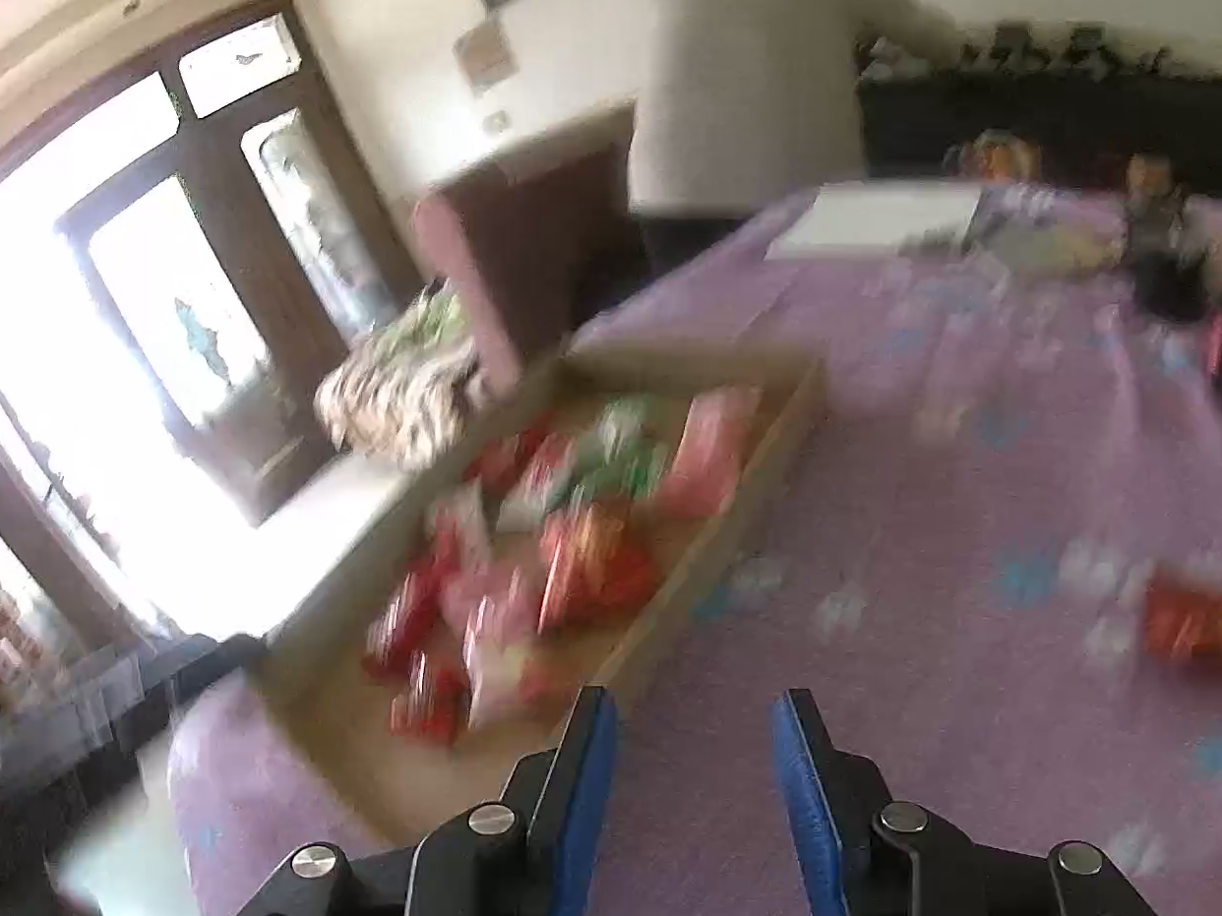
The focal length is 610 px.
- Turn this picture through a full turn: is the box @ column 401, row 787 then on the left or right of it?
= left
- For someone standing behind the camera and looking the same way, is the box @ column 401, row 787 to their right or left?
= left
